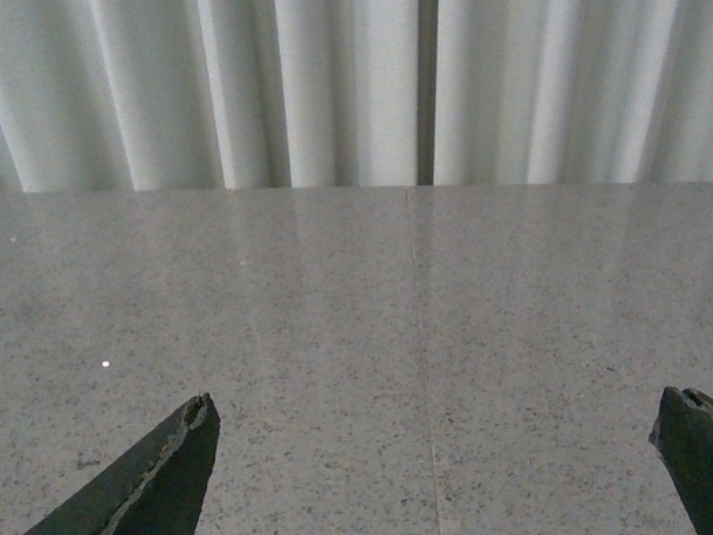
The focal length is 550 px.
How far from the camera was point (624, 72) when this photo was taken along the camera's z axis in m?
0.633

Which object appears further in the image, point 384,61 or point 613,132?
point 613,132

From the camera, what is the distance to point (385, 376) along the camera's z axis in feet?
1.167

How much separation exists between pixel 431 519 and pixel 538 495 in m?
0.057

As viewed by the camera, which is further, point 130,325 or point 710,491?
point 130,325

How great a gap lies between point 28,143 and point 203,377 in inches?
19.08

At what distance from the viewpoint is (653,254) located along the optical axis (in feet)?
1.625

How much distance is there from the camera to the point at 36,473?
29.5cm

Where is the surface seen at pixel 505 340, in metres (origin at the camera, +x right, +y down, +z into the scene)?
(0.106, 0.052, 0.384)

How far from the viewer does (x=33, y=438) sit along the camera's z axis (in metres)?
0.318

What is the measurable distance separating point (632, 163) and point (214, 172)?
537 mm

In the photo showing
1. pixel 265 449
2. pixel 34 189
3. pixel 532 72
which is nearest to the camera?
pixel 265 449

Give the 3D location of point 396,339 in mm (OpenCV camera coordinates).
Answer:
(29, 52, 391)

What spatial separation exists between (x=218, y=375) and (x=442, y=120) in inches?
16.58

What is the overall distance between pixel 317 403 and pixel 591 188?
482 mm

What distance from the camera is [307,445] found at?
0.305m

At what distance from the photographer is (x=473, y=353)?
373mm

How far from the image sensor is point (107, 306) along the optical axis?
1.463 ft

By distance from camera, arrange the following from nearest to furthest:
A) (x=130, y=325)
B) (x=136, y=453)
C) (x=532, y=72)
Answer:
(x=136, y=453)
(x=130, y=325)
(x=532, y=72)

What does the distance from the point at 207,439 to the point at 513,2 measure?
2.064 ft

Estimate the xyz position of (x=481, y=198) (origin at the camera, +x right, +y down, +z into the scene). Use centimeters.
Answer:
(14.6, -8.0, 63.3)

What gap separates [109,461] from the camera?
30.0 centimetres
